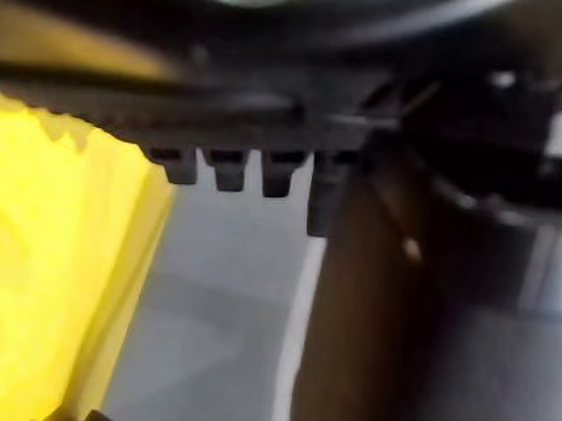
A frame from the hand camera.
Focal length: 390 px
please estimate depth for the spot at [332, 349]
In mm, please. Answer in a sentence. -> The range from the camera to the spot at [332, 349] is 63 millimeters.
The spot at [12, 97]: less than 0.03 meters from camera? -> No.
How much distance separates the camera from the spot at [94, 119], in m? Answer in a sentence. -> Relative to the camera, the spot at [94, 119] sits at a depth of 0.064 meters.
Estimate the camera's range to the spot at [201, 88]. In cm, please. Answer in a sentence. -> From the viewpoint of this photo, the spot at [201, 88] is 5.3 centimeters away.
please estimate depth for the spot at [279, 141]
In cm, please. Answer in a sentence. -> Relative to the camera, the spot at [279, 141] sits at a depth of 7.2 centimeters.
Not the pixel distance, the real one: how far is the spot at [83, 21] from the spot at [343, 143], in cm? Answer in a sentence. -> In the real scene, the spot at [83, 21] and the spot at [343, 143] are separated by 4.4 centimeters, point to point.
